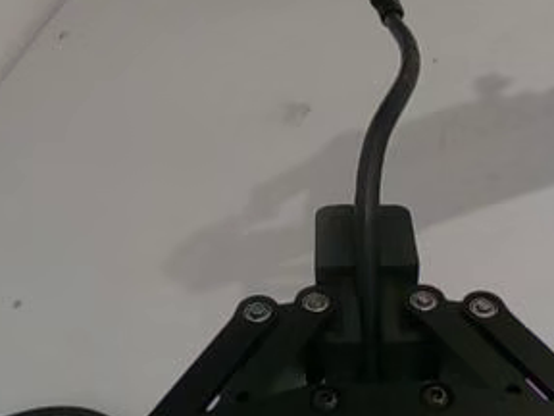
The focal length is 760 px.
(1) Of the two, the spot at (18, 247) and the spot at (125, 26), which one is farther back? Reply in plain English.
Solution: I'd go with the spot at (125, 26).
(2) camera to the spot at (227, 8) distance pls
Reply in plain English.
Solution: 22.8 in from the camera.
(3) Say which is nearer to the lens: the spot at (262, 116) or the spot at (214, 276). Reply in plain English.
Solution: Should be the spot at (214, 276).
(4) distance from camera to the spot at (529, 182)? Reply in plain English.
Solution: That's 13.8 in.
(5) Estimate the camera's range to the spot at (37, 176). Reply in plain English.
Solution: Somewhere near 21.0 in.
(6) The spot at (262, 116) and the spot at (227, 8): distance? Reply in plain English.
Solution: It's about 5.9 in.
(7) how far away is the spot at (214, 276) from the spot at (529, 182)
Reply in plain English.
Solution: Looks like 6.4 in.
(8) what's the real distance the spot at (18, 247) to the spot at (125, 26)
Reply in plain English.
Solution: Close to 9.2 in.
